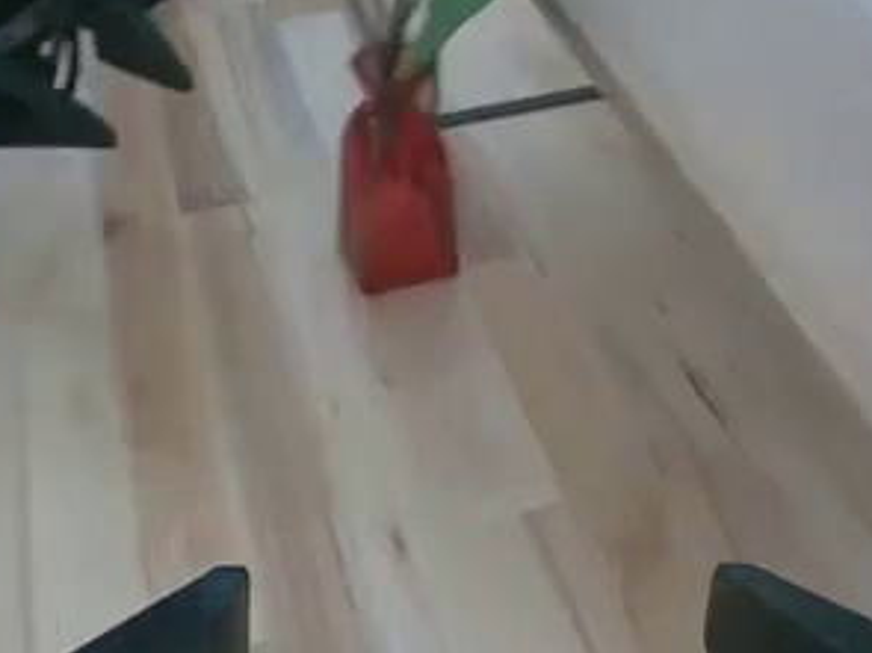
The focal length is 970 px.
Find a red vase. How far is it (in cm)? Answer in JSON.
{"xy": [397, 175], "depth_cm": 44.4}
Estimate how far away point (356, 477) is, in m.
0.413
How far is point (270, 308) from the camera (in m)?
0.476
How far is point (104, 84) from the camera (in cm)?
60.2
